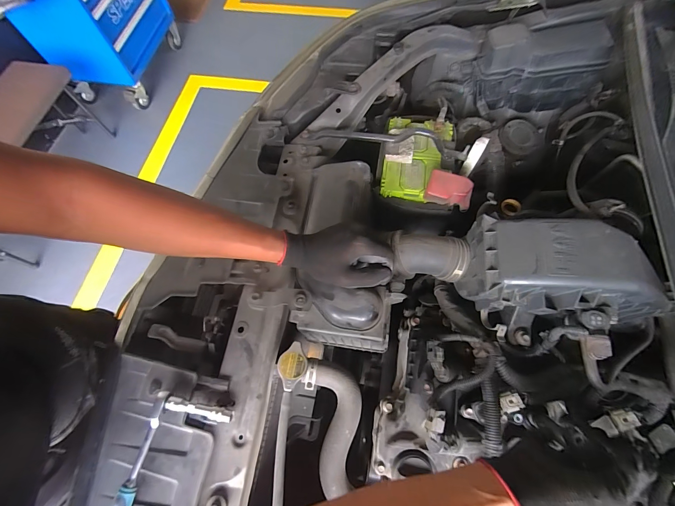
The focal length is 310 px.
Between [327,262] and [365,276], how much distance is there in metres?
0.054

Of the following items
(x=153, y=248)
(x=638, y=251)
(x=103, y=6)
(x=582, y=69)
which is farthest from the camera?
(x=103, y=6)

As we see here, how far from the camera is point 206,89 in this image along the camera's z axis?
1926mm

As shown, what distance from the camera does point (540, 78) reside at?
2.011ft

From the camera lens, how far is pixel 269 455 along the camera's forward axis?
0.495 m

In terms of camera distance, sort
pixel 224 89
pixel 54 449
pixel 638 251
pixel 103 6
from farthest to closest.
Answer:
1. pixel 224 89
2. pixel 103 6
3. pixel 54 449
4. pixel 638 251

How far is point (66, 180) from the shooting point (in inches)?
10.32

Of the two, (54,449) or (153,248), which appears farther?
(54,449)

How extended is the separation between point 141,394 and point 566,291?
60.5 cm

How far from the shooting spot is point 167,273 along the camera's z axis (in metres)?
0.524

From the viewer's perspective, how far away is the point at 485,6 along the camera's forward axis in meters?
0.606

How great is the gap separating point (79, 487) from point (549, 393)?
63.5 cm

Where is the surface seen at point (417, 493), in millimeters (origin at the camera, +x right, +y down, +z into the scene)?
(77, 233, 296)

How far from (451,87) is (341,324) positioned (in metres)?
0.586

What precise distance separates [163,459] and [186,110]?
200.0cm

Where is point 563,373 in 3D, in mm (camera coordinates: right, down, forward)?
(309, 164, 417)

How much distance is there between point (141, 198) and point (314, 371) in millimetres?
357

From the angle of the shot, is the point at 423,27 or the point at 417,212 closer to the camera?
the point at 417,212

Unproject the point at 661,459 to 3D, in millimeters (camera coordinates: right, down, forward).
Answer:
(440, 281, 414)

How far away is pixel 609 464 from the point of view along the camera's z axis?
0.317 m

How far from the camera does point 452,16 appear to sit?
629 millimetres

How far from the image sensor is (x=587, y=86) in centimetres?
62.0
